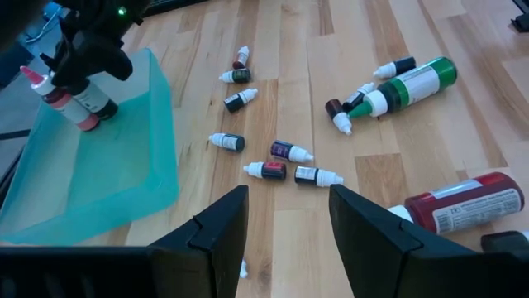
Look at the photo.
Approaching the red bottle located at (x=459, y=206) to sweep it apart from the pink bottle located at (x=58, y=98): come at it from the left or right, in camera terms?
left
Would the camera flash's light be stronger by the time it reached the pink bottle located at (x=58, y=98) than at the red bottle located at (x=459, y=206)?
no
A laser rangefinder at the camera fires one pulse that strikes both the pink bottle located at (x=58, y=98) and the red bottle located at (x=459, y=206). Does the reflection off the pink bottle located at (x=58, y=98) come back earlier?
no
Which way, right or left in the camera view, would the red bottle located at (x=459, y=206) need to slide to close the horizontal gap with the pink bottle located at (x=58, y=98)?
left
